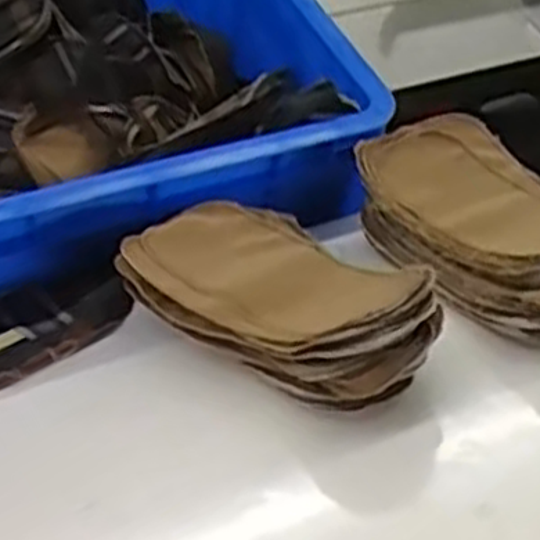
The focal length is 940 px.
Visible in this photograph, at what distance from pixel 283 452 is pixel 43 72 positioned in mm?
435

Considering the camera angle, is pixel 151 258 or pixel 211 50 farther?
pixel 211 50

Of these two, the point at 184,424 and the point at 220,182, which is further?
the point at 220,182

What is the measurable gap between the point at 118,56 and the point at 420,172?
0.313 metres

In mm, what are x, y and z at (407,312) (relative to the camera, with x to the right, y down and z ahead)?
(68, 21, 462)

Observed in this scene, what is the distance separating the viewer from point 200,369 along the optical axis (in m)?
0.528

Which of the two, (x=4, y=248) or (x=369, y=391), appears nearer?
(x=369, y=391)

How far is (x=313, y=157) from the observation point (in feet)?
2.151

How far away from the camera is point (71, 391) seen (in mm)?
528

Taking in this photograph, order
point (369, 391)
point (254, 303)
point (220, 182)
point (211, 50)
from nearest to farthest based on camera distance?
1. point (369, 391)
2. point (254, 303)
3. point (220, 182)
4. point (211, 50)

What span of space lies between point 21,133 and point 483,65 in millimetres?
533

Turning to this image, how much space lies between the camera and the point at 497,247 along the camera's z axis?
0.566 meters

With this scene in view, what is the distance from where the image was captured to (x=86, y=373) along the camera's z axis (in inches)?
21.50

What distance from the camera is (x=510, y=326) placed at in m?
0.512

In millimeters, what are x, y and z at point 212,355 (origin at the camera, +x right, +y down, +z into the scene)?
(-33, 48, 533)

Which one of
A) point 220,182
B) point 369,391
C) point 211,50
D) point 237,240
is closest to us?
point 369,391

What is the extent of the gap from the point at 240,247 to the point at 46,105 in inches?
10.53

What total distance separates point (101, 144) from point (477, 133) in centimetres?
29.8

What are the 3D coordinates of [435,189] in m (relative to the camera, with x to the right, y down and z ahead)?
(0.107, -0.052, 0.614)

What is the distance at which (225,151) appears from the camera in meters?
0.623

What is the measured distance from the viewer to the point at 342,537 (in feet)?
1.501

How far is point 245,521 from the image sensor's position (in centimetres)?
44.8

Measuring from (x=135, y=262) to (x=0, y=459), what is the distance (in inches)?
5.43
